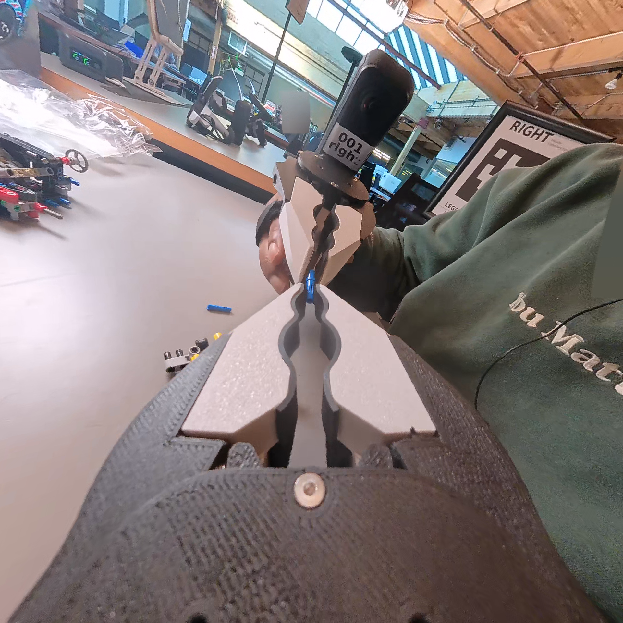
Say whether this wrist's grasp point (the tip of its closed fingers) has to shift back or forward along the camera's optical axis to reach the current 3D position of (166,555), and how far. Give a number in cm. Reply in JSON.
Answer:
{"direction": "back", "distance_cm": 11.1}

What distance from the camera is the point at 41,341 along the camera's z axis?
171 millimetres

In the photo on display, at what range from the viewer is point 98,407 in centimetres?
15.5

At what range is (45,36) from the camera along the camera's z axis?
1.939 feet

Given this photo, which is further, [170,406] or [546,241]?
[546,241]

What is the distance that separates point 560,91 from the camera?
13.299 feet

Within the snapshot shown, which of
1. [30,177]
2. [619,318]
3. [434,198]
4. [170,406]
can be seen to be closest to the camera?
[170,406]

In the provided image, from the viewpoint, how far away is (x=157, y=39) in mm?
802

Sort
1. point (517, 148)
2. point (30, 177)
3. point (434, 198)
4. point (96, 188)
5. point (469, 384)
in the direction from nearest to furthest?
point (469, 384) < point (30, 177) < point (96, 188) < point (517, 148) < point (434, 198)

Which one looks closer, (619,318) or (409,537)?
(409,537)

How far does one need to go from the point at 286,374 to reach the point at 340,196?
19.1 centimetres

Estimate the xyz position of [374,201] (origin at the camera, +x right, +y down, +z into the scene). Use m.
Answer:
(0.821, -1.436, 3.417)

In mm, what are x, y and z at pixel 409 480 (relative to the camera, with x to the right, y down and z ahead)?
(19, 33, 52)

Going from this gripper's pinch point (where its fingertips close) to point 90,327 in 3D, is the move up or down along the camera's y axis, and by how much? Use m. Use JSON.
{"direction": "down", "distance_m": 0.027}

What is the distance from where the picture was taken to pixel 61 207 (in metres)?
0.289

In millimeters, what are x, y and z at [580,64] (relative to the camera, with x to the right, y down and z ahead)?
(3404, -3124, 3309)

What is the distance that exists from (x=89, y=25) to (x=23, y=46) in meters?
3.371

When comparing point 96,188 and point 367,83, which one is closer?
point 367,83

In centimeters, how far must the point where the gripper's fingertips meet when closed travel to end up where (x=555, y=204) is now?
27.3

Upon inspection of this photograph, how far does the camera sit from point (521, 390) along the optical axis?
204mm

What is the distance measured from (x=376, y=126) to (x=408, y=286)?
261 mm

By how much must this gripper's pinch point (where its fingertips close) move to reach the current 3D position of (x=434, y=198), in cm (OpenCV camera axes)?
(36.2, -31.9, 61.6)

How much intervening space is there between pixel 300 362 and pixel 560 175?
33.7 cm

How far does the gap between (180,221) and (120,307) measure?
21.6 cm

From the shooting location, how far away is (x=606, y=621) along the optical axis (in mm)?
137

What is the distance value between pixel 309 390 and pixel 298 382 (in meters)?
0.013

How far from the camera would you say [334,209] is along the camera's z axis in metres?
0.207
